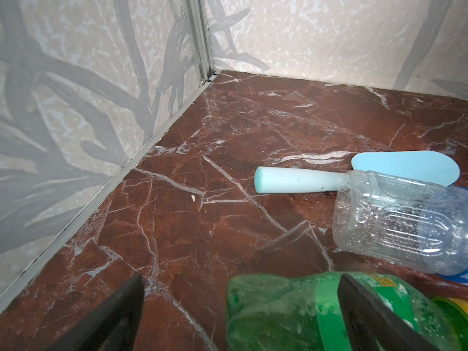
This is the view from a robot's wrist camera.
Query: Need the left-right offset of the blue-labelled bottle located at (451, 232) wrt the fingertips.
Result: The lateral shift required before the jaws line up with the blue-labelled bottle located at (451, 232) is 13.4 centimeters right.
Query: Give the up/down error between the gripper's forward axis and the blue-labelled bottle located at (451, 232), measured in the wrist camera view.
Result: The up/down move of the end effector in its own frame that lines it up with the blue-labelled bottle located at (451, 232) is 0.2 centimeters up.
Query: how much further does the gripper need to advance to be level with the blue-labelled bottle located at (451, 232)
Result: For the fingertips to be even with the blue-labelled bottle located at (451, 232), the arm must advance 3.3 centimeters.
